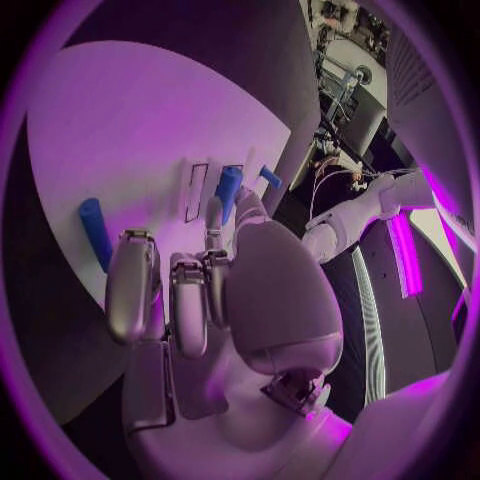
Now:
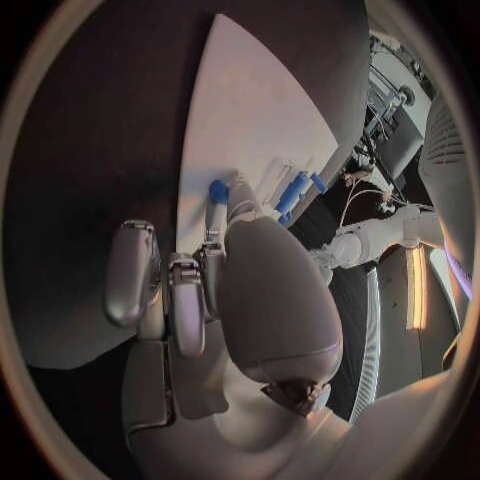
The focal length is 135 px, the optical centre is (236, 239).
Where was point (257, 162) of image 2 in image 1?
[149, 174]
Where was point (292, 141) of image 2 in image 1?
[202, 131]
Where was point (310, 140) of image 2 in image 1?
[238, 126]
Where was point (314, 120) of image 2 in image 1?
[232, 97]
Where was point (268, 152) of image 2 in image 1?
[162, 156]
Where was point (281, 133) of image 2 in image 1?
[172, 125]
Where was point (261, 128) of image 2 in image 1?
[130, 131]
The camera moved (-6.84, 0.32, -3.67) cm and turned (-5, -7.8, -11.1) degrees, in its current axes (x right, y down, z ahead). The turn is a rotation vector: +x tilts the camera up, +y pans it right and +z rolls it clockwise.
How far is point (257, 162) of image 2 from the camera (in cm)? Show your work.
Match in image 1: (149, 174)
Lens distortion: too large to triangulate
Estimated depth ≈ 12.9 cm
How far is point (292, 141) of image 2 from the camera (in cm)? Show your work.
Match in image 1: (202, 131)
Lens distortion: too large to triangulate
Estimated depth ≈ 13.8 cm
